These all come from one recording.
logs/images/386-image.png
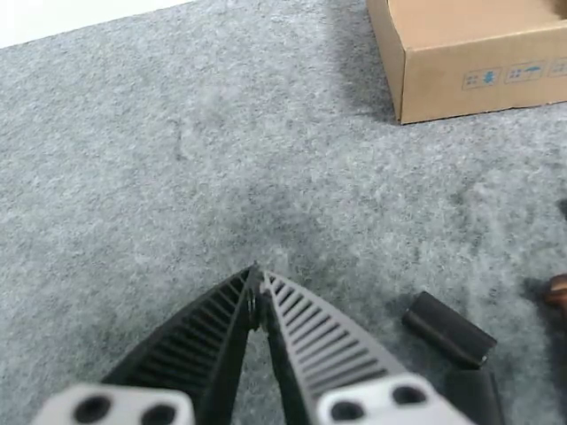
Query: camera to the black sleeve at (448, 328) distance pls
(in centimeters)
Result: 15.9cm
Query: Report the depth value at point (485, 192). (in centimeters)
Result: 20.7cm
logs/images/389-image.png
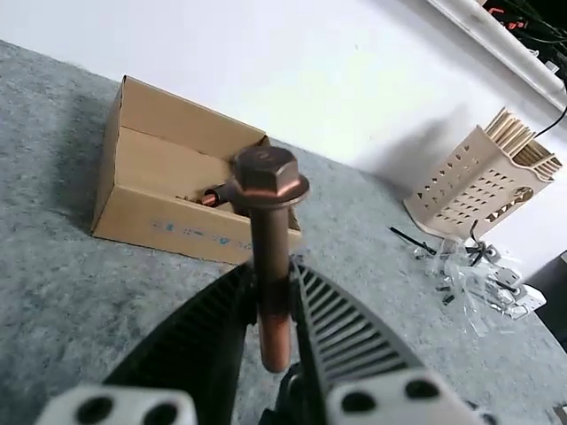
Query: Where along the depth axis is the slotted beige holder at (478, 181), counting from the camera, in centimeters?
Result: 55.5cm
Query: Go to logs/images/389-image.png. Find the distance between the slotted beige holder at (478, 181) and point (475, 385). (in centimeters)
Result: 27.6cm
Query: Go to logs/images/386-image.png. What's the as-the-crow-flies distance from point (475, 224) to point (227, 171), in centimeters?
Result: 14.5cm
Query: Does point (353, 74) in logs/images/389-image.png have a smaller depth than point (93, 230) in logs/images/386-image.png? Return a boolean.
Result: false
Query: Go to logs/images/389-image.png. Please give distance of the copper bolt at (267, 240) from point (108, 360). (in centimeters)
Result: 16.5cm
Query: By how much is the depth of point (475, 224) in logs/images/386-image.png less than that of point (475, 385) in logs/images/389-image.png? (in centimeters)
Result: 20.2cm
